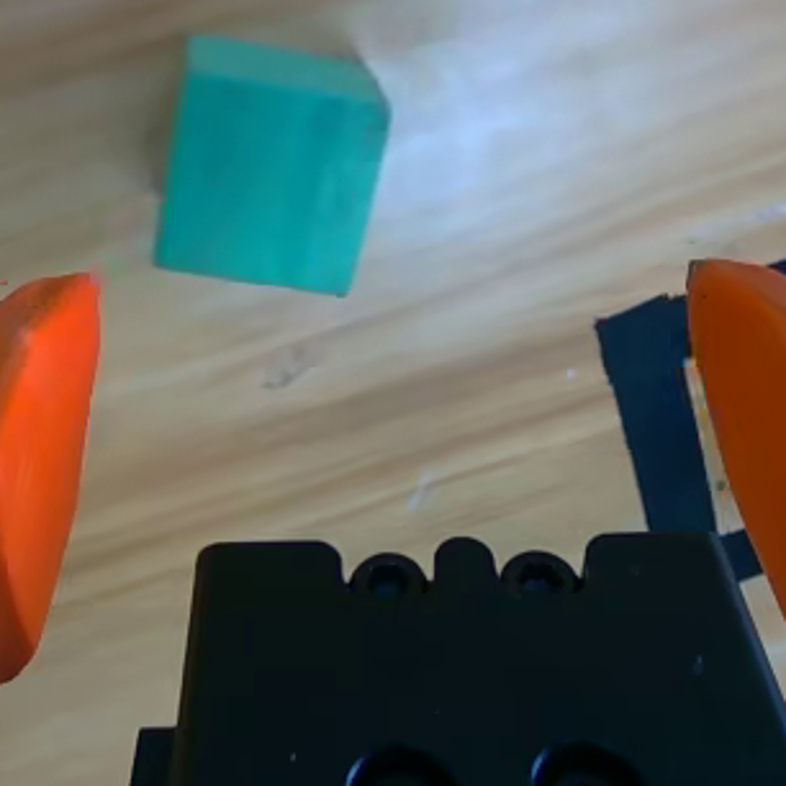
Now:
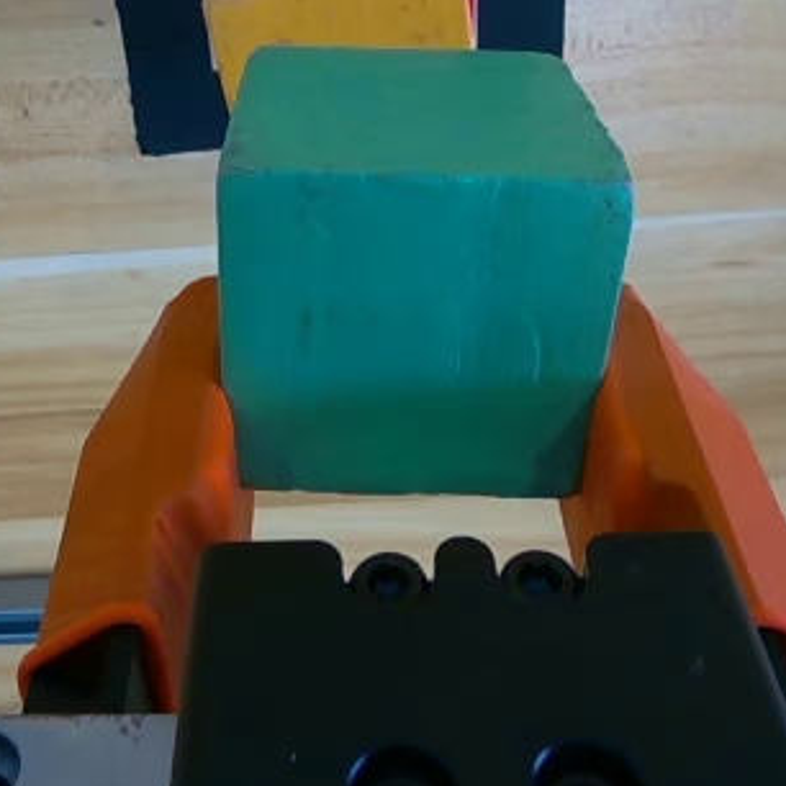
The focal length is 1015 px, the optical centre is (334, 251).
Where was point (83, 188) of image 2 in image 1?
hidden
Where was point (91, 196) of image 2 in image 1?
hidden
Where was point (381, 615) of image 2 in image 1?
on the gripper
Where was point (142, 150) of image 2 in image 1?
hidden
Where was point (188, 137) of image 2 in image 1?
hidden
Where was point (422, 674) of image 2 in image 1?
on the gripper
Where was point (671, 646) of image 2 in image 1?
on the gripper
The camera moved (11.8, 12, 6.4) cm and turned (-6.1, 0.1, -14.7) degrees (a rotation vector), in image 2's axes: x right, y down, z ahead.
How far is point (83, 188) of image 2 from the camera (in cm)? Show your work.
Match in image 1: hidden, so can't triangulate
Estimated depth ≈ 25.2 cm
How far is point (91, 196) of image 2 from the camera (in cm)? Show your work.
Match in image 1: hidden, so can't triangulate
Estimated depth ≈ 25.4 cm
